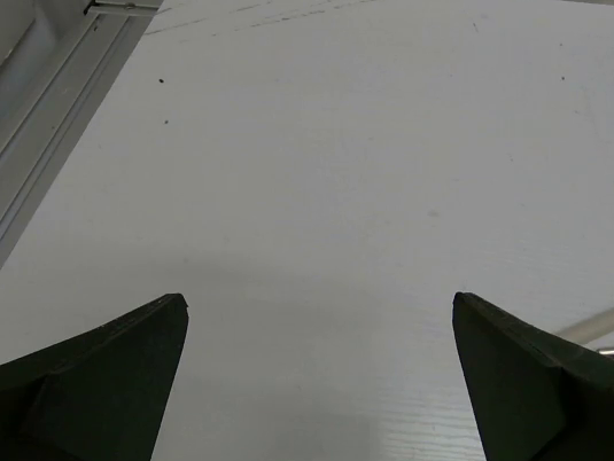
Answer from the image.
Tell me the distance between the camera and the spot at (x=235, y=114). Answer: Its depth is about 33.4 cm.
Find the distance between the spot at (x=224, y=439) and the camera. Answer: That's 20.2 cm.
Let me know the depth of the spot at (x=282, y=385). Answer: Roughly 21.5 cm.
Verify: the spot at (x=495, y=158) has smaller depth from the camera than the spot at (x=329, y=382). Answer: no
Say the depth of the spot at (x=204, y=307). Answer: Maybe 24.1 cm.
